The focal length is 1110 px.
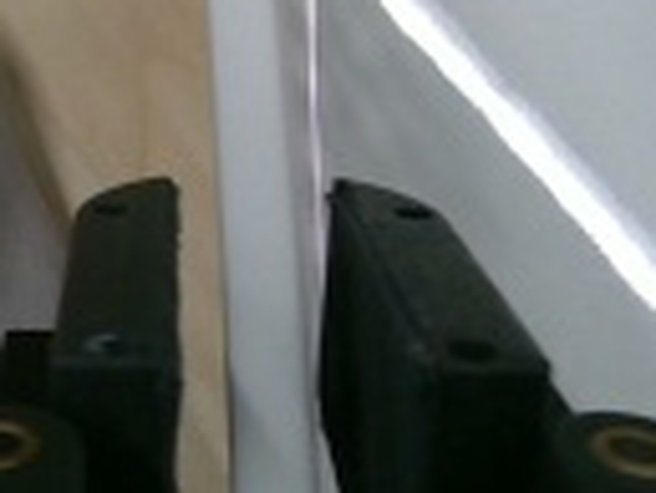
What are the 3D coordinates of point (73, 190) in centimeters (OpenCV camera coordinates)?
(-3.9, -0.8, 16.4)

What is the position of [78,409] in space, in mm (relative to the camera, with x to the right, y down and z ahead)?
(-16, 11, 72)

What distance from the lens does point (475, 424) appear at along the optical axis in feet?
0.238

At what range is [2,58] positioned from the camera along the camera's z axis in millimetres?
170

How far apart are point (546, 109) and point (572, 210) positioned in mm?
16

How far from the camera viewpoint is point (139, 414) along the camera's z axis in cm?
7.2

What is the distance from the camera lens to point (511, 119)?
17.1cm

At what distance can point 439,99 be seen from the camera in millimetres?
172

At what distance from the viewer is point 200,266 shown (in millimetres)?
160

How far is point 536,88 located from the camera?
17.3 cm

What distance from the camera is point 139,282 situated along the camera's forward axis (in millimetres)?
82

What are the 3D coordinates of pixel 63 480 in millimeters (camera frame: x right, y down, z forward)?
(-15, 14, 63)

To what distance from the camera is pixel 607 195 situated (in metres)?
0.168

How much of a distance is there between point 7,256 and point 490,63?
0.079m
